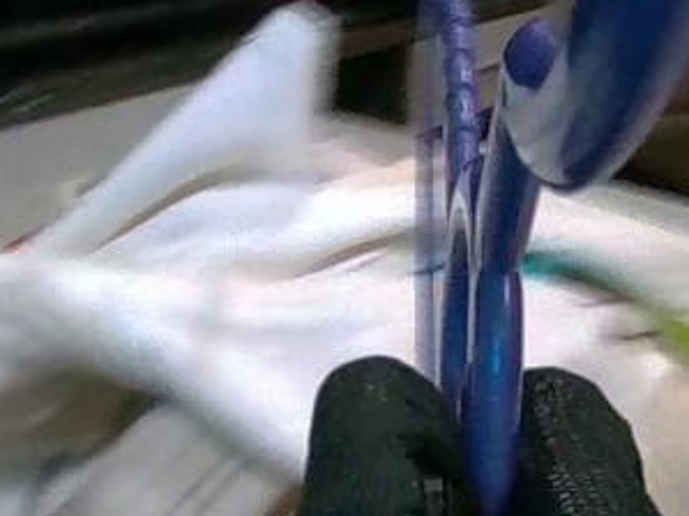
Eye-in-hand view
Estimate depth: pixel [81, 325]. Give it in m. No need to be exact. Around 0.26 metres.
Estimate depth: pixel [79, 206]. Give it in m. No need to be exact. Around 0.31 metres.
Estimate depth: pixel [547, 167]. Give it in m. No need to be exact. Around 0.06 metres.
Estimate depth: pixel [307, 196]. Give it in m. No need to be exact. Around 0.31 metres.
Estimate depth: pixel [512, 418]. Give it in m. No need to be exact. Around 0.08 metres.
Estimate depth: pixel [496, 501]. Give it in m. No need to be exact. Around 0.08 metres.
